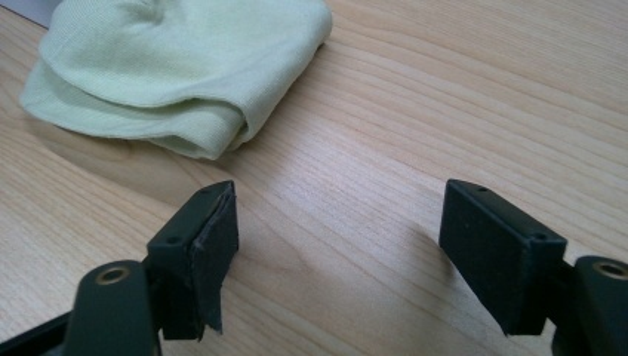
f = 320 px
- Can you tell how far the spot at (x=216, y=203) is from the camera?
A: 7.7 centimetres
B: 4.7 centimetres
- A: 7.7 centimetres
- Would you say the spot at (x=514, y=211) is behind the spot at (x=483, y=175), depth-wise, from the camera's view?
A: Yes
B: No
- B: No
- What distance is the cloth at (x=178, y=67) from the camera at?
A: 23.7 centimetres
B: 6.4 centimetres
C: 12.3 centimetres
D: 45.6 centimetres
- C: 12.3 centimetres
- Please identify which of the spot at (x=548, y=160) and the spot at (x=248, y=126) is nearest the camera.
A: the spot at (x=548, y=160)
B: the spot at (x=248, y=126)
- B: the spot at (x=248, y=126)
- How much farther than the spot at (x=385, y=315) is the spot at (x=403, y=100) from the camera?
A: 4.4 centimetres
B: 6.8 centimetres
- A: 4.4 centimetres
